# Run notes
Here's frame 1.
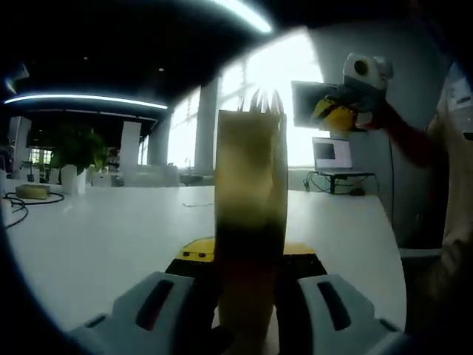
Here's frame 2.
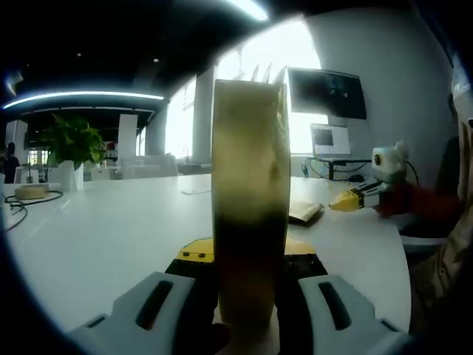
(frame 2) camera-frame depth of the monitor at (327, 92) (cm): 106
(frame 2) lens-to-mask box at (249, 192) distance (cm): 7
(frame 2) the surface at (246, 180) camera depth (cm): 7
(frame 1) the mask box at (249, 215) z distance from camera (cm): 7
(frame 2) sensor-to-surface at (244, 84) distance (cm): 6
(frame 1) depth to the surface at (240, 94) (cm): 231
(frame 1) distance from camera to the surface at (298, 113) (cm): 104
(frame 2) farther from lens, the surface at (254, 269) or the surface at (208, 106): surface at (208, 106)
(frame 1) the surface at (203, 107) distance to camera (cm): 298
